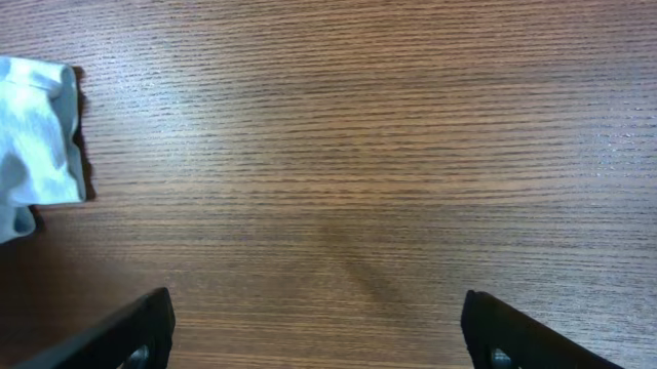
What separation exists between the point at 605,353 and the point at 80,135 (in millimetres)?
274

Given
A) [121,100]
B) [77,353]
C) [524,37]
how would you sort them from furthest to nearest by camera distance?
1. [121,100]
2. [524,37]
3. [77,353]

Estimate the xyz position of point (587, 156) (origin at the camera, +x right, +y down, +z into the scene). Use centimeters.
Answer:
(11.2, -1.2, 14.0)

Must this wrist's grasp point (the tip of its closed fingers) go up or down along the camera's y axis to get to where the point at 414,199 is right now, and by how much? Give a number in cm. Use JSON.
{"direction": "up", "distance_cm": 2.8}

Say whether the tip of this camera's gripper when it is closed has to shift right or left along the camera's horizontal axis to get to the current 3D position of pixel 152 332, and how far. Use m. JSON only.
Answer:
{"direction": "left", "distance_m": 0.043}

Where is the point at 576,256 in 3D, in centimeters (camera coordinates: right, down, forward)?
(11.3, 3.3, 14.8)

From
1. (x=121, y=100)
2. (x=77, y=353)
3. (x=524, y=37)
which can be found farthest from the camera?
(x=121, y=100)

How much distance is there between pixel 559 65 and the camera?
135 millimetres

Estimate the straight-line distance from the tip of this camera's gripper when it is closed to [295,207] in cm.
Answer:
7.0

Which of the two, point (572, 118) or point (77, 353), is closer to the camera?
point (77, 353)

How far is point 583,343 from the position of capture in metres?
0.15

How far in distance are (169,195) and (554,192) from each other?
0.587ft

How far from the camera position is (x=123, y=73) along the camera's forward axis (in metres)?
0.16

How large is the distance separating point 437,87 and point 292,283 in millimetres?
114

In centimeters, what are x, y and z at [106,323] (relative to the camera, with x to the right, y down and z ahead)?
(-4.6, 3.0, 7.0)

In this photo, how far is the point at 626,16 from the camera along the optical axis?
0.13 metres

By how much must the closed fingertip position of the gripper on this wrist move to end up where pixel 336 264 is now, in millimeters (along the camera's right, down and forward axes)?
(5, 5, 67)

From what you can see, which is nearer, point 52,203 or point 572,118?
point 572,118

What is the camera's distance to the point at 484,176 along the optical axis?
14.7 centimetres

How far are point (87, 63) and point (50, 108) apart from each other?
3.1 cm

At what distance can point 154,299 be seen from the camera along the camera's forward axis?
0.276 ft

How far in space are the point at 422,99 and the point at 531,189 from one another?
0.06 metres

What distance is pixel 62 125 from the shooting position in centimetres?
16.4

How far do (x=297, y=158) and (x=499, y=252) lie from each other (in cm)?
10.3

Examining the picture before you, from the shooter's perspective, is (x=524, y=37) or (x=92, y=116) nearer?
(x=524, y=37)

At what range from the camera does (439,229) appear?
0.502 feet

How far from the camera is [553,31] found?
13.3 centimetres
